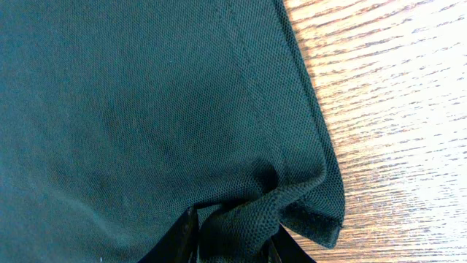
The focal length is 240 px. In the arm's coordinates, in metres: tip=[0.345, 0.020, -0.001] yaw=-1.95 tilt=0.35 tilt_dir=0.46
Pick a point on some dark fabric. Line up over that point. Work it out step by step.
Dark fabric: at (161, 117)
Going straight down, the gripper lands at: (234, 211)
Gap right in the image ≈ -0.036 m
Gap up in the image ≈ 0.037 m
Image right, in the arm's axes = (cos(yaw), sin(yaw)) = (cos(-1.95), sin(-1.95)) = (-0.370, -0.929)
Image up, in the arm's axes = (-sin(yaw), cos(yaw)) = (0.929, -0.370)
Move = gap right * image right + gap up * image up = -0.036 * (-0.370, -0.929) + 0.037 * (0.929, -0.370) = (0.048, 0.020) m
New position = tip + move = (0.345, 0.020) + (0.048, 0.020) = (0.393, 0.040) m
Length of the move = sqrt(0.048^2 + 0.020^2) = 0.052 m
Lined up before moving (within 0.02 m)? 0.052 >= 0.02, so no
